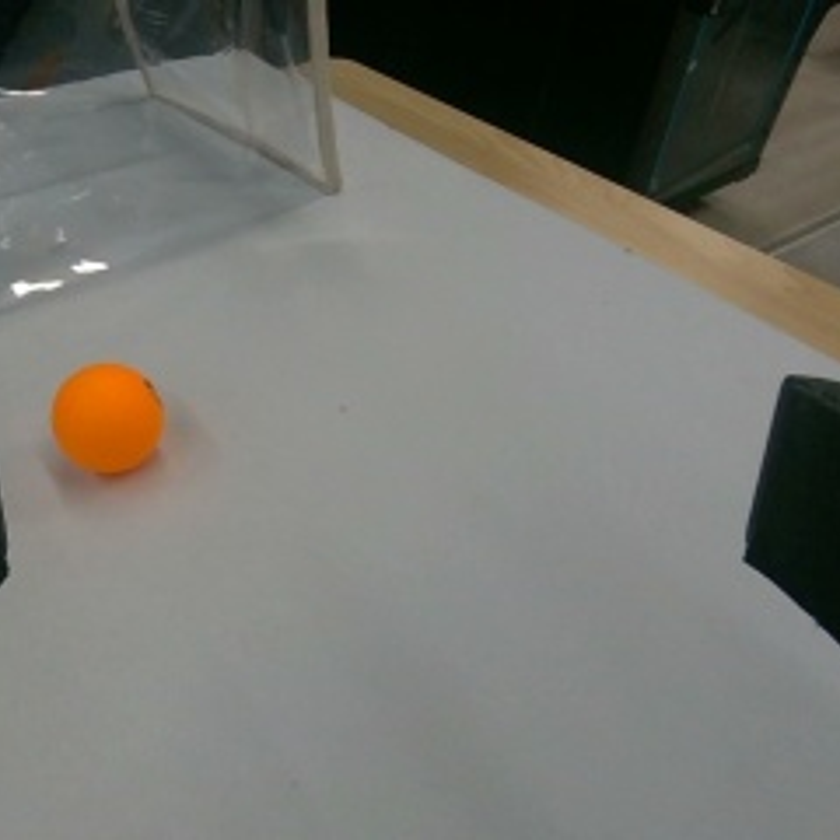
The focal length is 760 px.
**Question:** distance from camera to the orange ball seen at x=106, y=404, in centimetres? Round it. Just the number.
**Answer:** 26

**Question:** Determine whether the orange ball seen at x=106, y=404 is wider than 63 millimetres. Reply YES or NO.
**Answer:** NO

